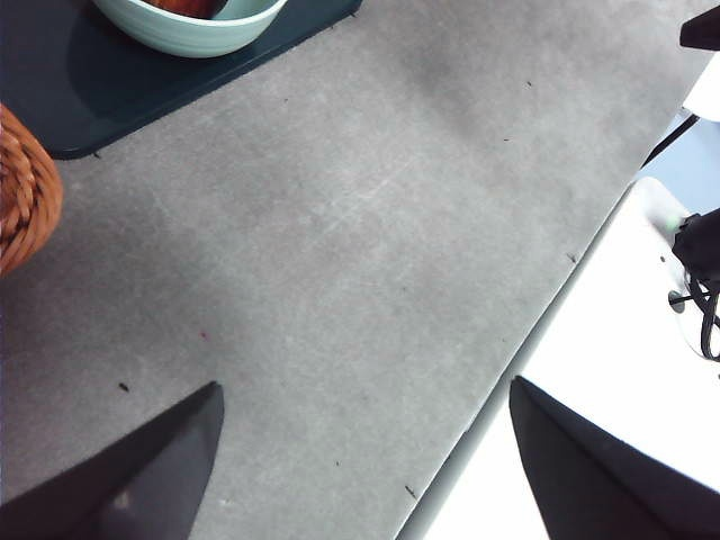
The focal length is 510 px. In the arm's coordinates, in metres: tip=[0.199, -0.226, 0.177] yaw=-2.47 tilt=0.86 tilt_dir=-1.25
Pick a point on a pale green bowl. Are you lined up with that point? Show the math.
Pale green bowl: at (163, 30)
Spot straight below the gripper: (255, 453)
Error right in the image ≈ -0.074 m
Error up in the image ≈ 0.193 m
Image right, in the arm's axes = (cos(yaw), sin(yaw)) = (cos(-2.47), sin(-2.47)) = (-0.783, -0.622)
Image up, in the arm's axes = (-sin(yaw), cos(yaw)) = (0.622, -0.783)
Move = error right × image right + error up × image up = -0.074 × (-0.783, -0.622) + 0.193 × (0.622, -0.783) = (0.178, -0.105) m
Target = tip + move = (0.199, -0.226) + (0.178, -0.105) = (0.377, -0.331) m
Distance to move = √(0.178² + (-0.105)²) = 0.207 m
Lined up (within 0.02 m)? 0.207 ≥ 0.02, so no
